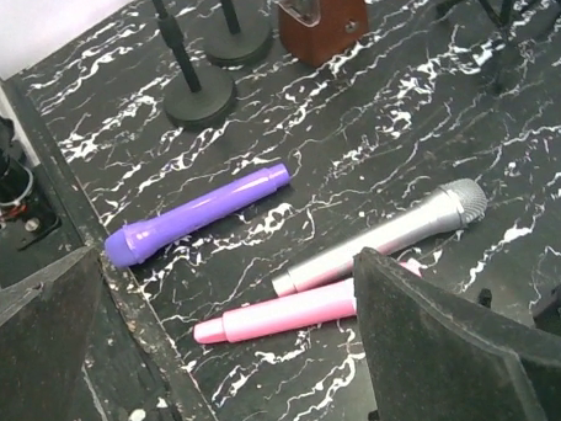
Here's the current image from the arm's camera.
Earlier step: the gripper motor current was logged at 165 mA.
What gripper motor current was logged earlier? The logged gripper motor current was 165 mA.
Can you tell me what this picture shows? Three toy-like microphones in purple, silver and pink lie on a black surface with white marble veins, with black stands and a brown object behind them and dark gripper parts at the edges.
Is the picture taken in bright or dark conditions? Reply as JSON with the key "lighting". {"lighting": "bright"}
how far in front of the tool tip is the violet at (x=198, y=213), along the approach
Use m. 0.272 m
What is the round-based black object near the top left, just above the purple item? It looks like a black stand with a round base and an upright pole.
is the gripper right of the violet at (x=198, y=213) yes
